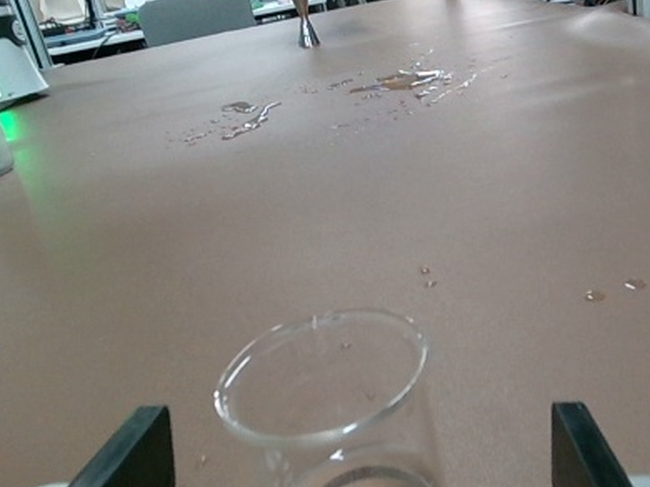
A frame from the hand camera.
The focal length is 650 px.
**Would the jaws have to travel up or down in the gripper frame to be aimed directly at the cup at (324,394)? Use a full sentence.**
For pointing at the cup at (324,394), the required vertical shift in the gripper frame is down.

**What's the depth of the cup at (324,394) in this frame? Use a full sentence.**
The cup at (324,394) sits 9.2 inches from the camera.

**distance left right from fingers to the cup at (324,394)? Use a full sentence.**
Compared with the fingertips, the cup at (324,394) sits off to the side by 0.7 inches left.

